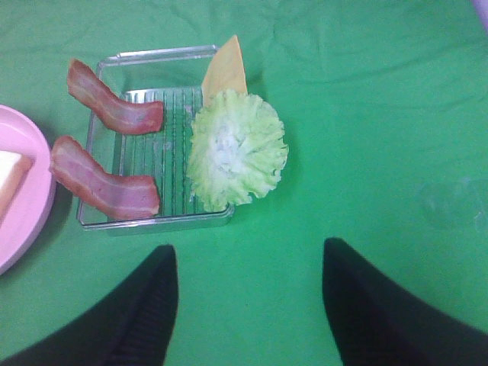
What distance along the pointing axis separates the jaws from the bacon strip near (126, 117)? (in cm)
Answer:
30.6 cm
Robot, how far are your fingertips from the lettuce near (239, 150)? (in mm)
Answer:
220 mm
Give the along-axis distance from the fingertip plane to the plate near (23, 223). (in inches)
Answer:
8.9 in
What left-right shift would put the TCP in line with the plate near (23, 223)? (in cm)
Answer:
Left by 20.4 cm
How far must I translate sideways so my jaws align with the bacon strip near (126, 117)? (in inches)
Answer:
Left by 4.7 in
